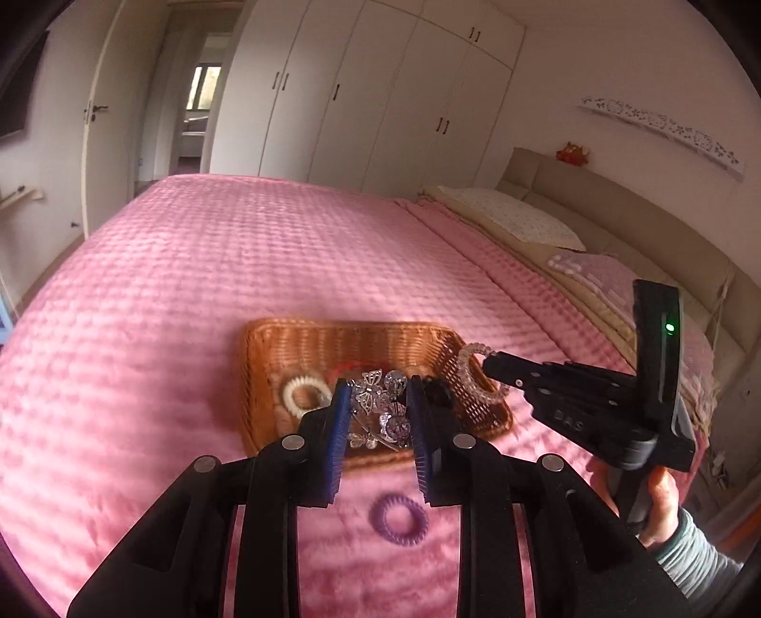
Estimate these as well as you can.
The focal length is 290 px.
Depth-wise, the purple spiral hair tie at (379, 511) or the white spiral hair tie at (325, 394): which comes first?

The purple spiral hair tie is the nearer one.

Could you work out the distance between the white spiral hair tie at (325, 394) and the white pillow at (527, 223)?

approx 111.8 centimetres

